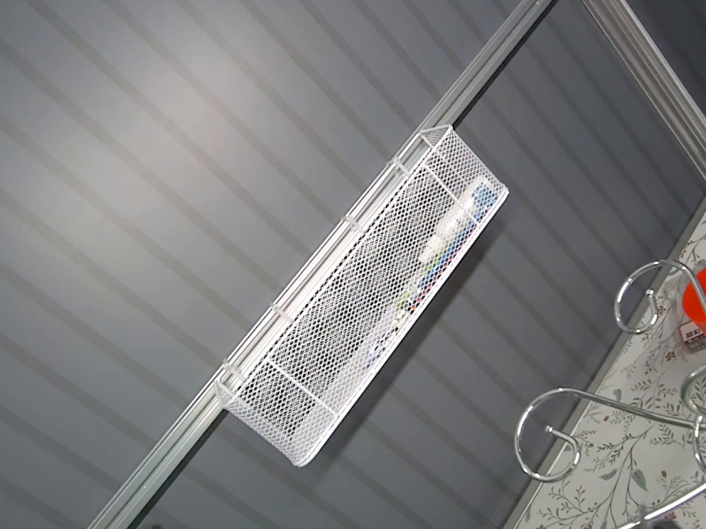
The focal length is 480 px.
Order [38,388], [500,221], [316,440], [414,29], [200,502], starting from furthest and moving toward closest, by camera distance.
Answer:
1. [500,221]
2. [414,29]
3. [200,502]
4. [38,388]
5. [316,440]

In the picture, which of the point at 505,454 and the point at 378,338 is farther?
the point at 505,454

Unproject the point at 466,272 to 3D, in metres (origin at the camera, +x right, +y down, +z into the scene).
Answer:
(0.173, 0.011, 0.701)

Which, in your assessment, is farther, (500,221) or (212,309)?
(500,221)

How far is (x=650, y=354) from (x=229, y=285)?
611 mm

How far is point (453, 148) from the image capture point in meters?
0.567

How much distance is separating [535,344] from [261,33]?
1.870ft

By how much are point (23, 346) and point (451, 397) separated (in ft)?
1.748

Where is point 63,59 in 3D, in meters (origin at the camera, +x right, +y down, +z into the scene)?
(-0.310, -0.208, 0.565)

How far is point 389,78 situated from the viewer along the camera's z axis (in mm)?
663

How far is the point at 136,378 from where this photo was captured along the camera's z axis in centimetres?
59.3

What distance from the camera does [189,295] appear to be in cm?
60.5

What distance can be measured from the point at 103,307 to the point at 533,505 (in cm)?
62.6

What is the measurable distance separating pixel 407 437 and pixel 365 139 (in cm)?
39.7

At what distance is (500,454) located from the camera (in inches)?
28.40

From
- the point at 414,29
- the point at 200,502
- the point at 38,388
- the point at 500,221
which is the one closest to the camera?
the point at 38,388

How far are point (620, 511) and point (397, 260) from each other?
1.336 ft

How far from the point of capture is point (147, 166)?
588 mm

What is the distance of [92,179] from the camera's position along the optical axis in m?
0.575

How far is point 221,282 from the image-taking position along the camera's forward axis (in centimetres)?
61.3

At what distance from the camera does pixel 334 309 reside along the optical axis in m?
0.528

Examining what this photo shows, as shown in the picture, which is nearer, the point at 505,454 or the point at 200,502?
the point at 200,502

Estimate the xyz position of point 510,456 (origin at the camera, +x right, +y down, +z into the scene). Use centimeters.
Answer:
(25.3, 28.5, 72.8)
